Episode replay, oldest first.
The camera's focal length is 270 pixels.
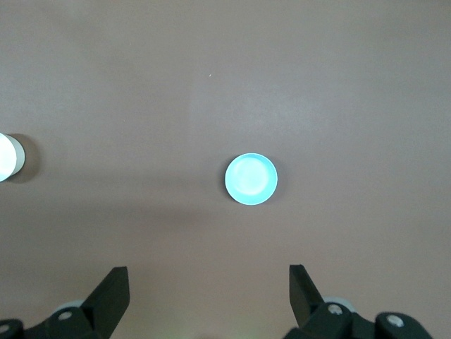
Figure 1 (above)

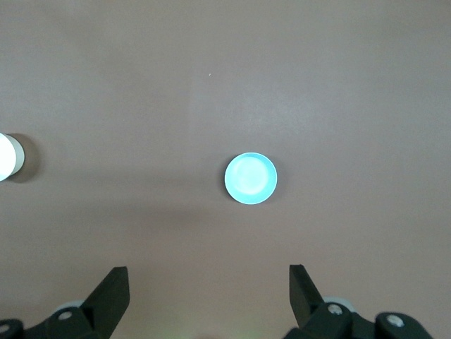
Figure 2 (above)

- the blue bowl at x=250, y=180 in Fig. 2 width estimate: 4.9 in
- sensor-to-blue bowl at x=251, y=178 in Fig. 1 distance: 26.2 in
